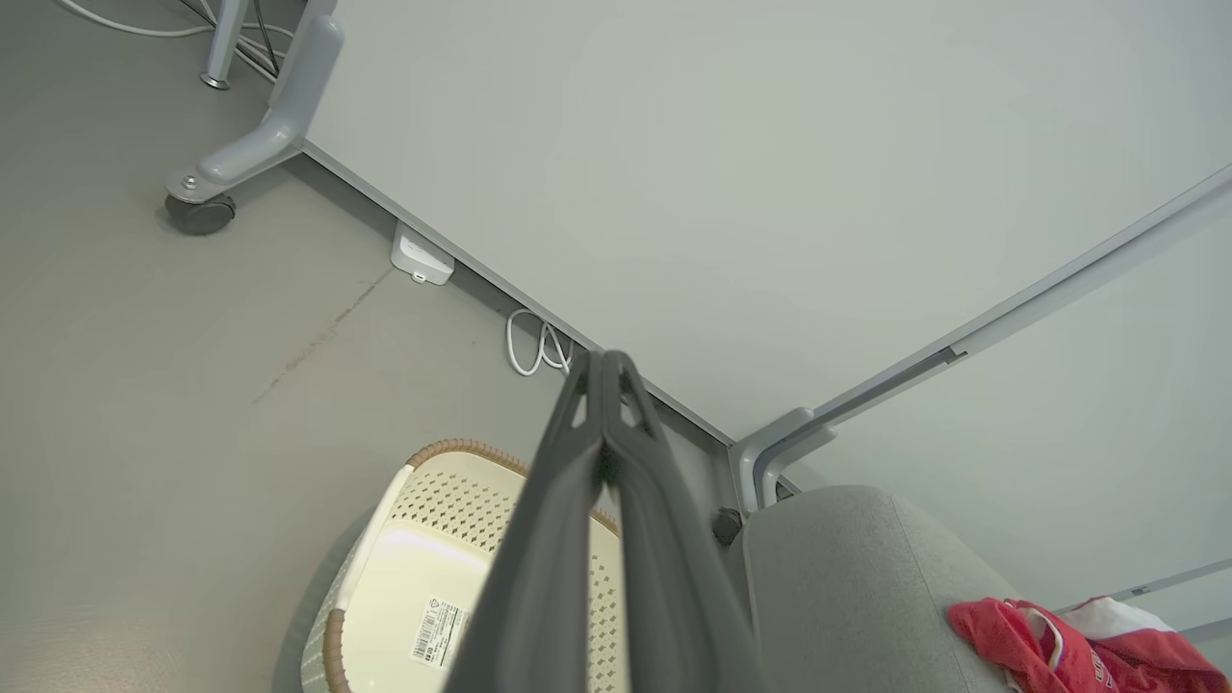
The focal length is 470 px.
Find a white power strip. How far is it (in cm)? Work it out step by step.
Location: (417, 256)
Endpoints: (394, 240), (447, 278)
Size in the image = sqrt((447 - 394)^2 + (278 - 240)^2) = 65 px
True size ≈ 9.6 cm
Distance = focal length * true size / size in the image = 470 * 9.6 / 65 = 69.4 cm
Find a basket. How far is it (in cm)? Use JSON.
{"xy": [387, 633], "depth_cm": 43.0}
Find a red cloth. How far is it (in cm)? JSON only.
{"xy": [1105, 648], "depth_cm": 44.6}
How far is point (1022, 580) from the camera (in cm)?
119.0
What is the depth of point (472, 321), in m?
0.77
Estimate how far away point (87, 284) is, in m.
0.43
